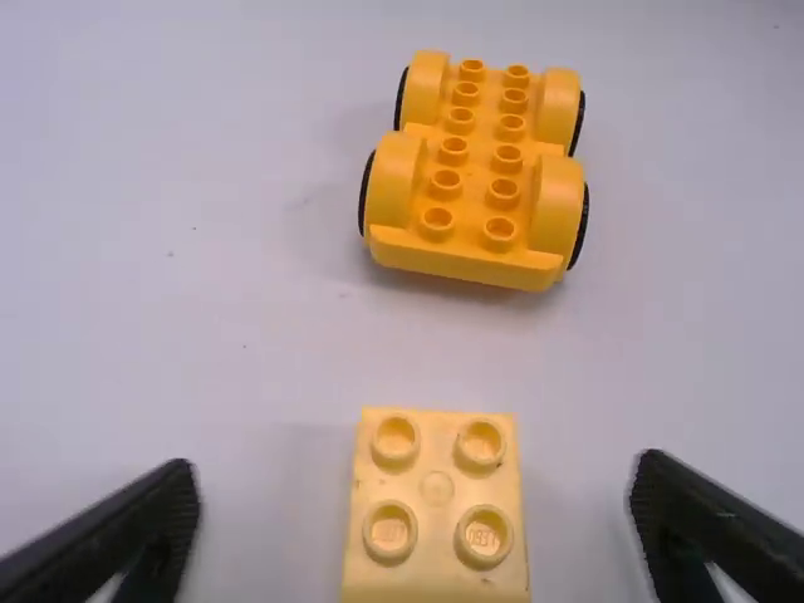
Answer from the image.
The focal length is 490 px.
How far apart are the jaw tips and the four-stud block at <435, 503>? 0.8 centimeters
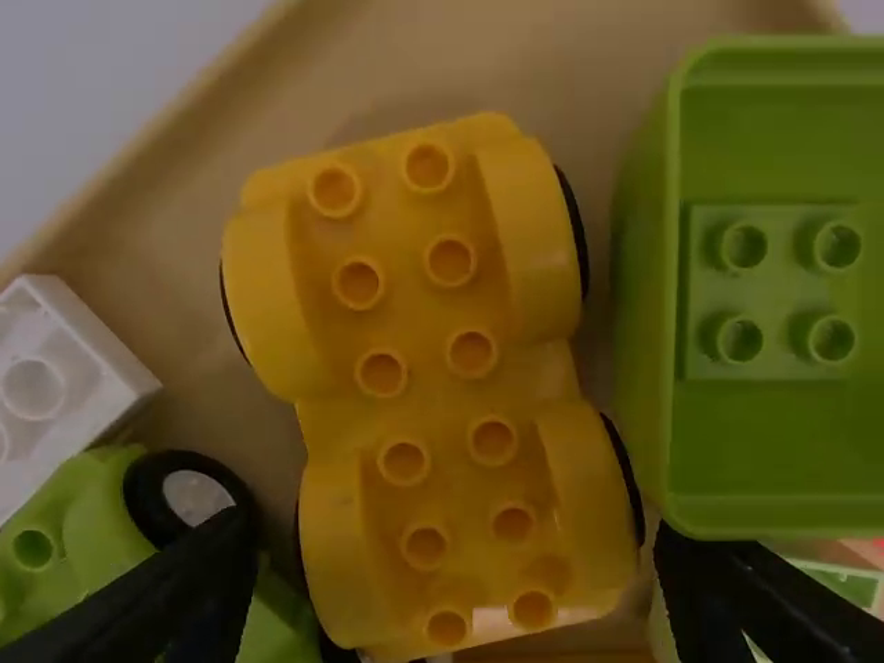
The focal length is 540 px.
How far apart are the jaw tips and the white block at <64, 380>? 8.3 centimeters
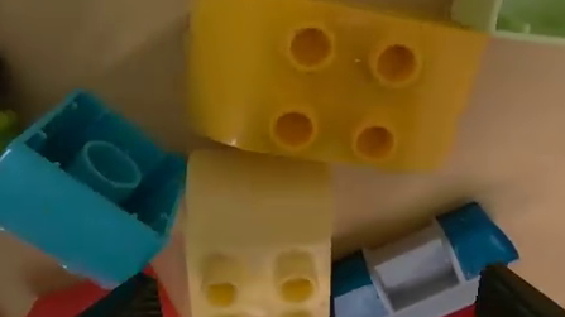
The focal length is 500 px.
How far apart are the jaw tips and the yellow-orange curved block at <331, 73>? 4.3 centimeters
